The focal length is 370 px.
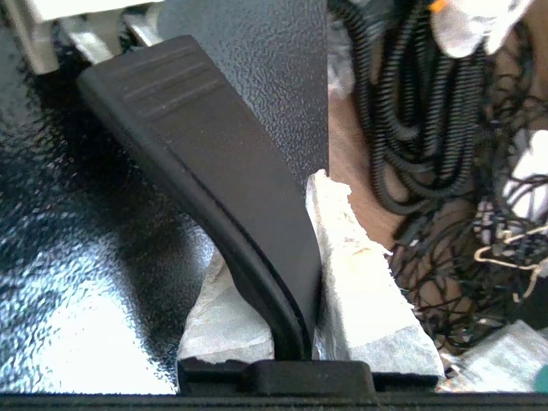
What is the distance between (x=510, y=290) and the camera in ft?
2.53

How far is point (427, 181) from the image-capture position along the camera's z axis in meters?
0.60

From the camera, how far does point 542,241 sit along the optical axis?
739mm

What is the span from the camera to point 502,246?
0.69m

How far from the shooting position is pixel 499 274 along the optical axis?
0.75 metres

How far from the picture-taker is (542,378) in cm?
55.1

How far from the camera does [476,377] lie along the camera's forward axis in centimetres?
58.0

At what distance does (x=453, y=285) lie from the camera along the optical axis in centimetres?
72.6

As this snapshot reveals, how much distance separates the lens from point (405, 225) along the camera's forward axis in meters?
0.64
